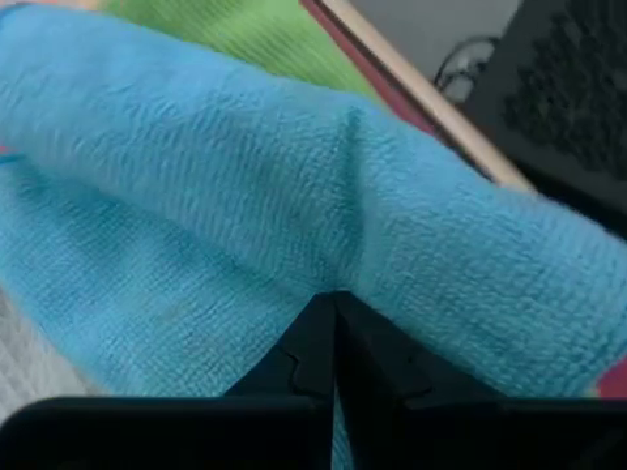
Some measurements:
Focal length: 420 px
What is the depth value of pixel (301, 307) in centimetres? Leave out the unit.
10.4

what's the real distance pixel (596, 199) to pixel (416, 261)
(Unit: centimetres) Leave out the unit.
41.4

What depth would a depth sensor at the camera report for pixel (515, 62) in centimetres? Leave out the unit.
43.4

distance camera pixel (416, 261)
(Unit: centimetres) Leave out the unit.
8.9

What is the distance between the camera and pixel (367, 323) in centimetres? Leave out the unit.
8.6

Is pixel (537, 101) nearer to the camera than pixel (99, 142), or the other way round?
pixel (99, 142)

Estimate depth: pixel (596, 199). (Unit: centimetres) Leave out the unit.
41.7

How far does pixel (301, 307) sit from pixel (515, 62) in centimetres? Leave out the unit.
43.2

